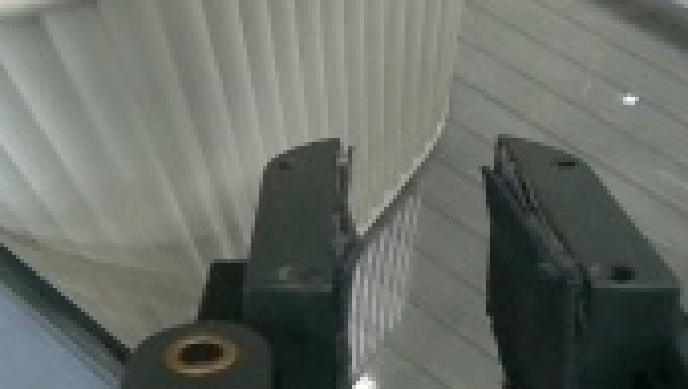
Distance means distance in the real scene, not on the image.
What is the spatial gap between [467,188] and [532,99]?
28mm

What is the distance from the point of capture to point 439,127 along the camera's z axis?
191mm

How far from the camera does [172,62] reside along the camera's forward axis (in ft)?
0.284

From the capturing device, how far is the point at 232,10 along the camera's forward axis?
9.0 cm

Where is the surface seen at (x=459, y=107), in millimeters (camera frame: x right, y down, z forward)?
(26, -20, 201)

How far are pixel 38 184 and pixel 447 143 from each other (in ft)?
0.383

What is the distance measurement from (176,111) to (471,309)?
0.102 meters

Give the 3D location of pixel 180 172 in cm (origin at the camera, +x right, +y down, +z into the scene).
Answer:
(-1.7, -0.2, 8.9)

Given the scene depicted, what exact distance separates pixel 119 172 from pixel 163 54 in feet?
0.056

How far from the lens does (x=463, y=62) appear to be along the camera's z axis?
20.6cm

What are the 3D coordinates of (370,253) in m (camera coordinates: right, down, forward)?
(0.005, 0.012, 0.186)

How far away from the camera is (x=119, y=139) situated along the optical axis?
0.091 meters

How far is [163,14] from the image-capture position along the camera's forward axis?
0.081m

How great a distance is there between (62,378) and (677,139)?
0.141m

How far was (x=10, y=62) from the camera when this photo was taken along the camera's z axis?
7.6 centimetres

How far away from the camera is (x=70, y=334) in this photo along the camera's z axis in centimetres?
17.8

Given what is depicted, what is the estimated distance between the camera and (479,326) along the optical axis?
0.586 ft
